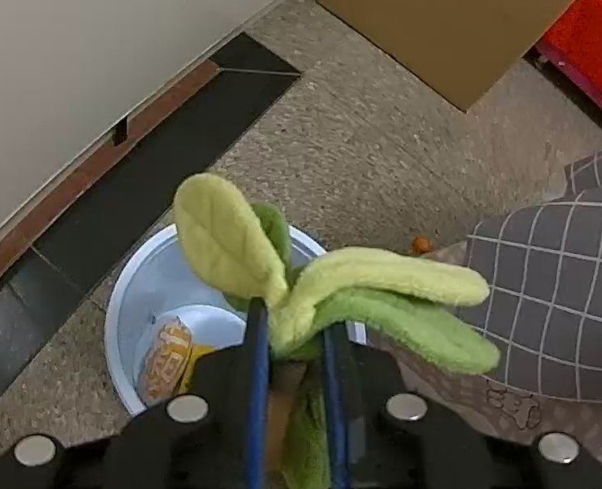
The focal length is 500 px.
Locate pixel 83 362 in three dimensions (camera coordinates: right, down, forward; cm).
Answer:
(-29.7, 16.9, 62.7)

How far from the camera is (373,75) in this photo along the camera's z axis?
39.75 inches

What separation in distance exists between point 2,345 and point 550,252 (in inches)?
26.22

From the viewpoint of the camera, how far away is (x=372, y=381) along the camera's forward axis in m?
0.092

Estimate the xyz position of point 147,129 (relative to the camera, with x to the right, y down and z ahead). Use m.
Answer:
(-0.256, -0.188, 0.784)

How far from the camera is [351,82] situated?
0.977m

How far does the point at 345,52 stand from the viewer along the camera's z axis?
100.7 centimetres

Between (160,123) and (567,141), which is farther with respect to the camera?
(567,141)

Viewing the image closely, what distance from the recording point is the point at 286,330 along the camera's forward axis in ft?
0.366

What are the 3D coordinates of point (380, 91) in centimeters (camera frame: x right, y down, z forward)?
(16.8, -31.9, 99.7)

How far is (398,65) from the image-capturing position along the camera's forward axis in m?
1.047

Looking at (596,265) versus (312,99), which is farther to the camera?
(312,99)

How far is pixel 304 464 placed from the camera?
0.120 meters

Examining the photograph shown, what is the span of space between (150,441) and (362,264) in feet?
0.214

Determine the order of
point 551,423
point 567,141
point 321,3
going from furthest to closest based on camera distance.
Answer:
point 567,141
point 321,3
point 551,423

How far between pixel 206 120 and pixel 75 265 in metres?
0.340

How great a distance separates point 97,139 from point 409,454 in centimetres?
69.6

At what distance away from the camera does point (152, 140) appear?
787mm

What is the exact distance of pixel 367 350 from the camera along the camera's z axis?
102 mm

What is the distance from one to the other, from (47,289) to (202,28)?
0.463m

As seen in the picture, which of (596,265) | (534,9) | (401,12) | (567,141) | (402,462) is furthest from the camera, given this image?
(567,141)
